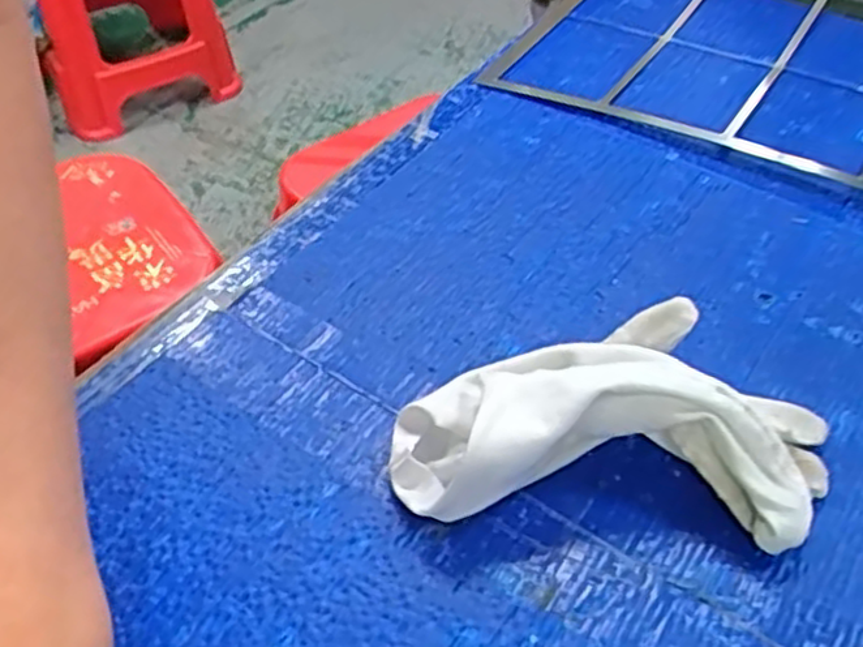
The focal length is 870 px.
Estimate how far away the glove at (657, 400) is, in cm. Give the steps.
Opposite edges: (391, 433), (828, 477)
Physical size ≈ 15.7 cm
Size in pixels = sqrt((828 - 391)^2 + (477 - 433)^2) = 439 px
Distance = focal length * physical size / size in pixels = 870 * 15.7 / 439 = 31.1 cm
